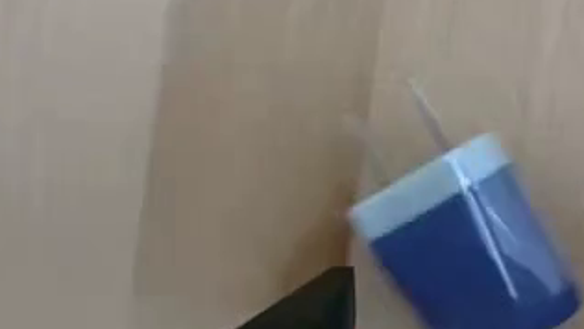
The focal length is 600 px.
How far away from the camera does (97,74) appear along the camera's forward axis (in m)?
0.140

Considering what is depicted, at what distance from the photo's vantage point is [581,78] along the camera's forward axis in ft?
0.368

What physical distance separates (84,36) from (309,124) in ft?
0.174

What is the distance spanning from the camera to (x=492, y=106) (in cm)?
11.7

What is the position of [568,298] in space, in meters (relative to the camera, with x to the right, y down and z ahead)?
(0.045, 0.022, 0.091)

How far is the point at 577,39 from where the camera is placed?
0.113 metres

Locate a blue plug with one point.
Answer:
(468,250)

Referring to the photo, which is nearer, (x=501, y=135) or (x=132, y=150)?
(x=501, y=135)

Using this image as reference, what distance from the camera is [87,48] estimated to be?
0.141 m

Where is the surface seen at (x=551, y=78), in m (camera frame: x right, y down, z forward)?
(0.052, -0.017, 0.114)

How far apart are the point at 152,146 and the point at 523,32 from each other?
81 mm

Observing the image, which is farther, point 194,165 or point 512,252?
point 194,165

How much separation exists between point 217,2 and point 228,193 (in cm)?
4.0

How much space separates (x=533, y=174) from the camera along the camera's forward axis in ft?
0.375

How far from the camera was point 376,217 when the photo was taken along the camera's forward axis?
0.320 ft

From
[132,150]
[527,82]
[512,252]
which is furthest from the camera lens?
[132,150]

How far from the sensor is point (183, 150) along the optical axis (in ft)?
0.441
